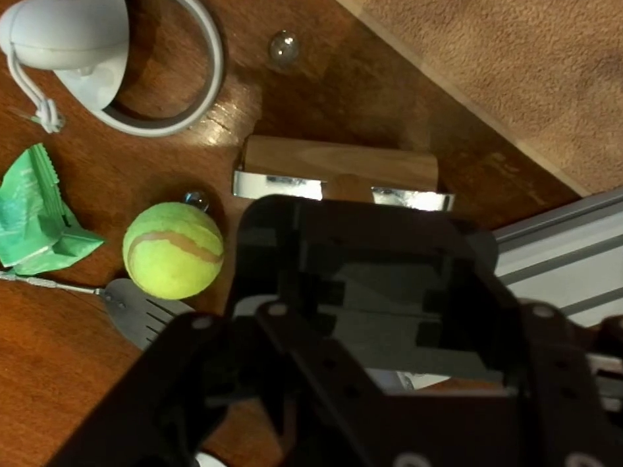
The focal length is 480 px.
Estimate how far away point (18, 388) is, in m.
0.379
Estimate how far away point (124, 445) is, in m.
0.080
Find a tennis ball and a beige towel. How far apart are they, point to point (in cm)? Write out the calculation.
Tennis ball: at (172, 253), depth: about 28.9 cm
Beige towel: at (556, 79), depth: about 32.4 cm
Offset across the image: about 27.4 cm
Depth offset = 32.4 - 28.9 = 3.5 cm
Straight-line distance = sqrt(offset across the image^2 + depth offset^2) = sqrt(27.4^2 + 3.5^2) = 27.6 cm
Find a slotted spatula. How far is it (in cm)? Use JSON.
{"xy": [130, 309], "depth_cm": 35.1}
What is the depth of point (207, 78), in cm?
31.3
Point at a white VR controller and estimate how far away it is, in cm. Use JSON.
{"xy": [68, 31], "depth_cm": 20.2}
